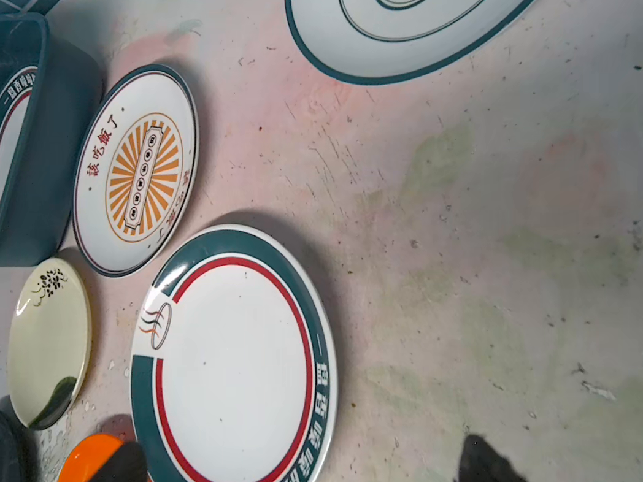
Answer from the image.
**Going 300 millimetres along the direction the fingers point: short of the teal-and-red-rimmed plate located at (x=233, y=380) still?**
No.

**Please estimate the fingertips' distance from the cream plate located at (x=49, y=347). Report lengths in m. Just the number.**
0.423

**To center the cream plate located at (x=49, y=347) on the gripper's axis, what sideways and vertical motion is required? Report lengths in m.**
left 0.249, down 0.212

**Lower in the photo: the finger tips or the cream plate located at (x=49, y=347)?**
The finger tips.

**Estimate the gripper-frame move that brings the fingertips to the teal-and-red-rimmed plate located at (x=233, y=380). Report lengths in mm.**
left 39, down 133, forward 149

